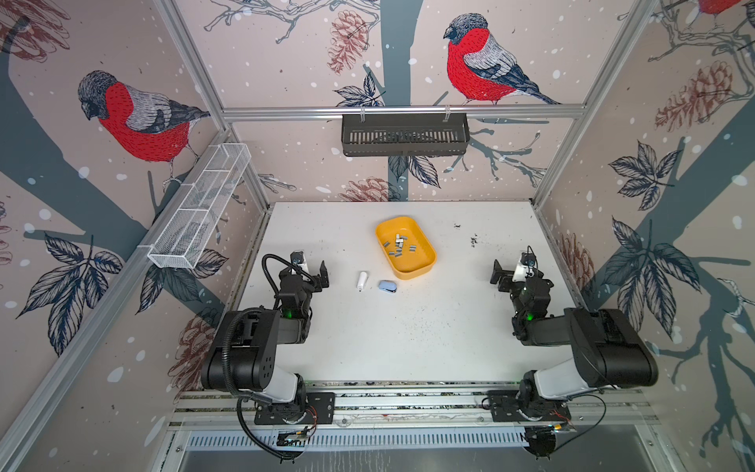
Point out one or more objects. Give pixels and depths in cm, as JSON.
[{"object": "yellow plastic tray", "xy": [409, 252], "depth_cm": 107.8}, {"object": "black wire basket shelf", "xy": [372, 137], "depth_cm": 108.1}, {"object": "aluminium mounting rail", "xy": [440, 414], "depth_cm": 74.3}, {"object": "white wire mesh shelf", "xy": [181, 240], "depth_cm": 71.9}]
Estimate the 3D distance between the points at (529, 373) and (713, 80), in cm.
71.2
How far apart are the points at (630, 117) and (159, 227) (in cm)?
123.0
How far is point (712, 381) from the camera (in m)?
0.590
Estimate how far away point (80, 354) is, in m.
0.493
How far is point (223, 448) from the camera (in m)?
0.706
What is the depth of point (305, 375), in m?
0.809
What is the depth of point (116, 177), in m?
0.613
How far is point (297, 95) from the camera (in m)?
0.918
